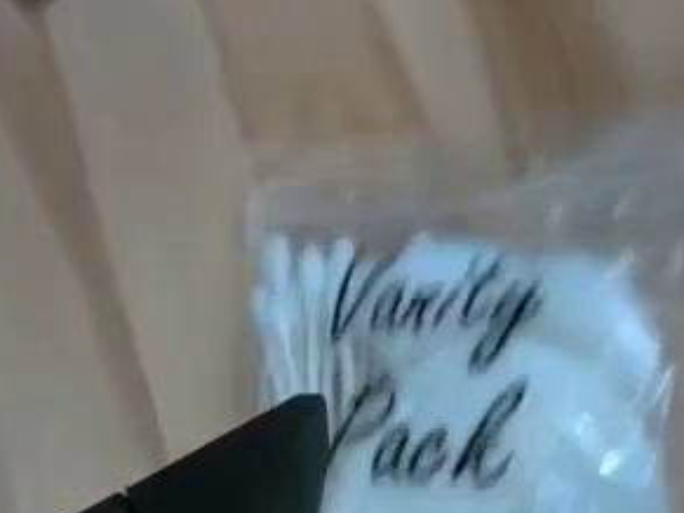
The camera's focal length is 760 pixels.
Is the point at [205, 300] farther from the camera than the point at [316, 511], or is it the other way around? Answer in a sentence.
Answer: Of the point at [205, 300] and the point at [316, 511], the one farther from the camera is the point at [205, 300].
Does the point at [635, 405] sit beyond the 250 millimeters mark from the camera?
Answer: no
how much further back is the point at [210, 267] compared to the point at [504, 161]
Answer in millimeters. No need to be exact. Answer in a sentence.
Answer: The additional distance from the camera to the point at [210, 267], beyond the point at [504, 161], is 31 millimeters.
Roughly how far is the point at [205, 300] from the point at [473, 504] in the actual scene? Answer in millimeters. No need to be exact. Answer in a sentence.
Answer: The real-world distance between the point at [205, 300] and the point at [473, 504] is approximately 88 millimeters.
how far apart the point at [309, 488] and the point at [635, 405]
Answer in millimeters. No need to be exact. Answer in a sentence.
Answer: The direct distance between the point at [309, 488] and the point at [635, 405] works out to 57 millimeters.
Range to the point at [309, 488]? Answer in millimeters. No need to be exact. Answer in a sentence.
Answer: From the lens, the point at [309, 488] is about 100 millimeters away.
